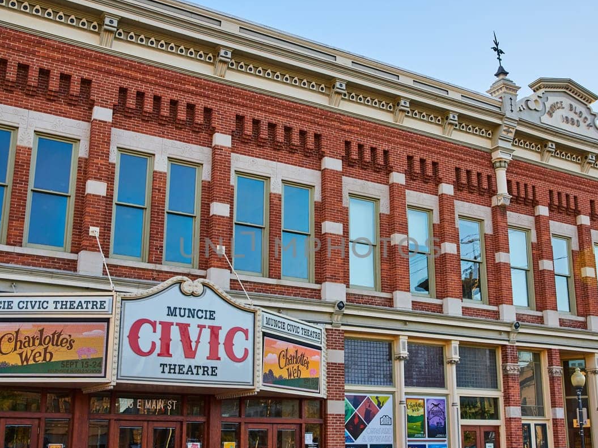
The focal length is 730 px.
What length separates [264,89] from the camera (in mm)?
20646

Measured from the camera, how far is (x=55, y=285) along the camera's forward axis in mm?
16445

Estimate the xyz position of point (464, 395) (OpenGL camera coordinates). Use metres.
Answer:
(4.98, -5.16, -21.83)

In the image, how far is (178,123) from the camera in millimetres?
19282

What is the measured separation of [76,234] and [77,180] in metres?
1.34

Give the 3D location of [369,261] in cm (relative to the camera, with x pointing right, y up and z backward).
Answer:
(209, -111, -2159)

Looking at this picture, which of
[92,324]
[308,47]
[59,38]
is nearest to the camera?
[92,324]

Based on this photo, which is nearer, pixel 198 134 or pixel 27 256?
pixel 27 256

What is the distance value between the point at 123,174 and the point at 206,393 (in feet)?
19.0

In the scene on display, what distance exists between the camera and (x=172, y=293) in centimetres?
1609

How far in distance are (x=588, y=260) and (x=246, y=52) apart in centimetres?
1436

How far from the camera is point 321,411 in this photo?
63.2 feet

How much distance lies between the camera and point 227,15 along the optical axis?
20056 millimetres

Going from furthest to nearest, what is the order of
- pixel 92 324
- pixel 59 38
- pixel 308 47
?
pixel 308 47 > pixel 59 38 > pixel 92 324

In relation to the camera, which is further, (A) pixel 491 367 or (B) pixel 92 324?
(A) pixel 491 367

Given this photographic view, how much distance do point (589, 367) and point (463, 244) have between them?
6.55 metres

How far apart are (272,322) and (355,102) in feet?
26.2

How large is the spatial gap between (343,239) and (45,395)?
9074 mm

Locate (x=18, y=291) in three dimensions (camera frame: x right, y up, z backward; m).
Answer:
(-6.10, -1.48, -15.98)

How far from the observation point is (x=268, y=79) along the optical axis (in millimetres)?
20810

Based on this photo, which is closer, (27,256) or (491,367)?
(27,256)

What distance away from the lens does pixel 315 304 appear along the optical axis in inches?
770

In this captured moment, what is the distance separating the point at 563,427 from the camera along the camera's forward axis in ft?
75.9
